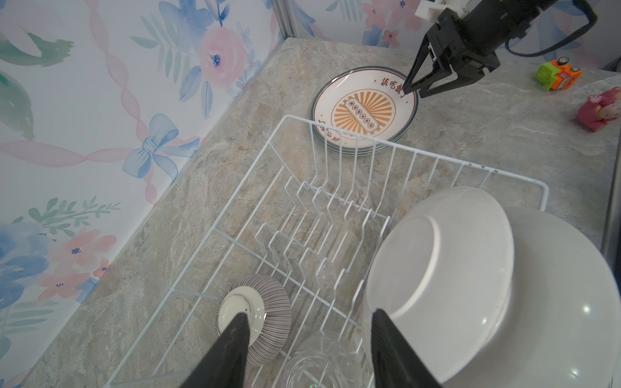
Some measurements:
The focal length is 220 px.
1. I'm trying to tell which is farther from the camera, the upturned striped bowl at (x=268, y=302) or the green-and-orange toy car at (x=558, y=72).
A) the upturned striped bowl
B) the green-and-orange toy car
B
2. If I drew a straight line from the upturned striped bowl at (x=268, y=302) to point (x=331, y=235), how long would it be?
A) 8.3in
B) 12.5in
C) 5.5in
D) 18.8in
C
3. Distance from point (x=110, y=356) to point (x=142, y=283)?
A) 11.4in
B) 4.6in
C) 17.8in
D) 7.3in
B
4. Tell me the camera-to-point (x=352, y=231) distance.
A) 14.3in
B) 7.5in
A
